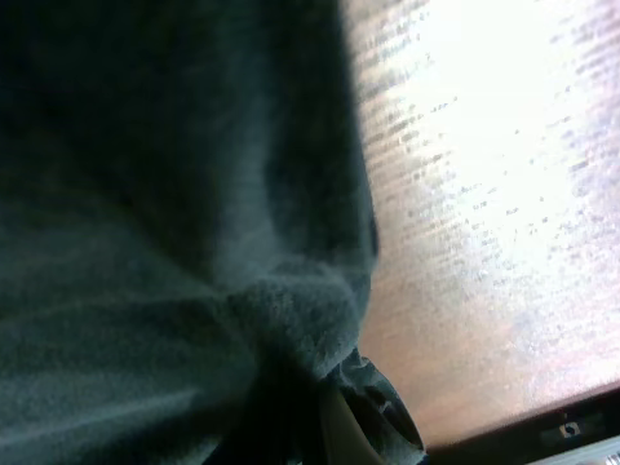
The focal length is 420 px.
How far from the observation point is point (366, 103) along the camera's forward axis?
6.3 cm

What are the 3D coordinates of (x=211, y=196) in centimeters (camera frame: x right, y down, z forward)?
(-1.6, -0.6, 6.6)

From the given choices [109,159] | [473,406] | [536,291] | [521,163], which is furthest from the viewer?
[473,406]

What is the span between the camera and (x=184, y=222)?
0.224ft

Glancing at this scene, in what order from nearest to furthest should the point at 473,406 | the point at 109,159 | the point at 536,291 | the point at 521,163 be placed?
the point at 109,159, the point at 521,163, the point at 536,291, the point at 473,406

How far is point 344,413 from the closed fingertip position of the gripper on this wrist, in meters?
0.029

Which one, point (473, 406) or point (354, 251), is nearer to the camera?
point (354, 251)

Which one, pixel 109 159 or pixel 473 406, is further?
pixel 473 406

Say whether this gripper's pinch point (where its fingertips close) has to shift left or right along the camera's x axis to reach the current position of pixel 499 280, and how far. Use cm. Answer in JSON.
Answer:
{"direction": "right", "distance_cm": 5.4}

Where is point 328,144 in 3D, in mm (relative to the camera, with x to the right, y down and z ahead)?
(3, -14, 67)

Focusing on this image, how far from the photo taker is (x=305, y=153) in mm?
67

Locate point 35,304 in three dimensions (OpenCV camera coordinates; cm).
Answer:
(-5.0, 1.3, 7.3)

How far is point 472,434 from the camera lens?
23.3 centimetres

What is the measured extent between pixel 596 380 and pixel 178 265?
0.717 ft

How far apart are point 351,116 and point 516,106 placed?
0.028m

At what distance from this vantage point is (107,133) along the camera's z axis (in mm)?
56

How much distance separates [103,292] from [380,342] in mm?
78

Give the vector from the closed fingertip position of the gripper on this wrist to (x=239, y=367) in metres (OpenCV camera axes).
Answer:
(-0.013, -0.001, 0.007)

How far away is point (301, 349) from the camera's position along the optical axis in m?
0.097

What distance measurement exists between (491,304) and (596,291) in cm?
3.7

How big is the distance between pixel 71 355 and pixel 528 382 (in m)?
0.182

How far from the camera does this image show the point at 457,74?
0.063 meters

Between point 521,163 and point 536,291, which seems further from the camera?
point 536,291

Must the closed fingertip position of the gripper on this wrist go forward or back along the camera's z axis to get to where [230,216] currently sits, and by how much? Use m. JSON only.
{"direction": "back", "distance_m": 0.025}

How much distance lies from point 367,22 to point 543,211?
62 millimetres

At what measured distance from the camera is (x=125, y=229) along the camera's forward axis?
0.221ft

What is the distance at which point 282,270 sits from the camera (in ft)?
0.276
